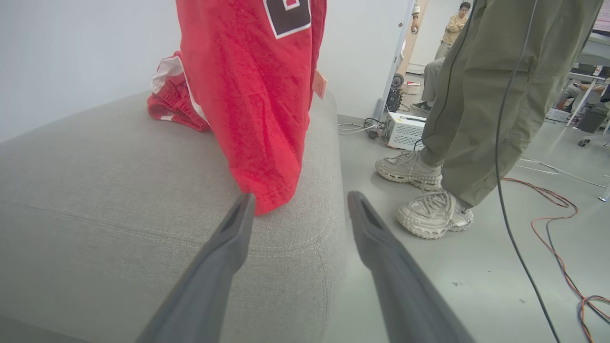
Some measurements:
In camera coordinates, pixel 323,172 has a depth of 34.9 centimeters.
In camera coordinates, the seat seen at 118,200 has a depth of 24.4 centimeters.
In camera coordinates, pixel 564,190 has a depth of 108.1 centimeters.
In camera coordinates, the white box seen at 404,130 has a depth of 120.8 centimeters.
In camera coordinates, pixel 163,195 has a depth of 25.4 centimeters.
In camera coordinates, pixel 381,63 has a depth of 128.6 centimeters.
